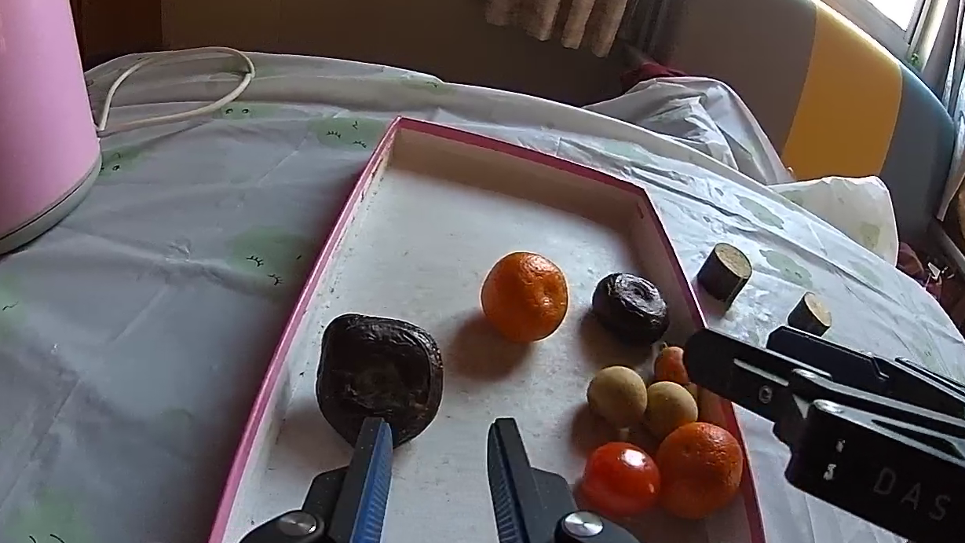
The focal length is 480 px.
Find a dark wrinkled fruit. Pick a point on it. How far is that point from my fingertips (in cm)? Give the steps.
Where the fingertips would meet: pixel (437, 429), depth ≈ 13.1 cm
Dark wrinkled fruit: pixel (377, 366), depth ≈ 16.5 cm
Ahead = object depth - fingertip depth = 16.5 - 13.1 = 3.4 cm
Right of the fingertips ≈ -2.1 cm
Down from the fingertips ≈ -1.3 cm
Total distance = √(ahead² + right² + down²) = √(3.4² + (-2.1)² + (-1.3)²) = 4.2 cm
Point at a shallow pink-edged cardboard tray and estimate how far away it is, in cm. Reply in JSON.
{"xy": [442, 199], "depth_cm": 30.2}
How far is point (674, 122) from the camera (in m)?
0.66
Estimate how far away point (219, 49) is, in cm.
42.7
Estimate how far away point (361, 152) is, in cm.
32.6
